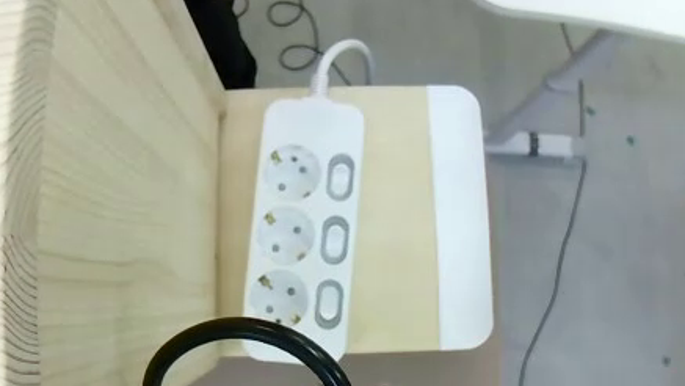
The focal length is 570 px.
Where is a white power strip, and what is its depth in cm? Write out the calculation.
Location: (301, 251)
Edges: (252, 220), (355, 229)
Size in pixels = sqrt((355 - 252)^2 + (229 - 220)^2) = 103 px
Real size ≈ 6.9 cm
Distance from the camera = focal length * real size / size in pixels = 570 * 6.9 / 103 = 38.2 cm
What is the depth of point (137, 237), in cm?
22.0
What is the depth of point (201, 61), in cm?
32.8
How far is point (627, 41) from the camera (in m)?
1.457
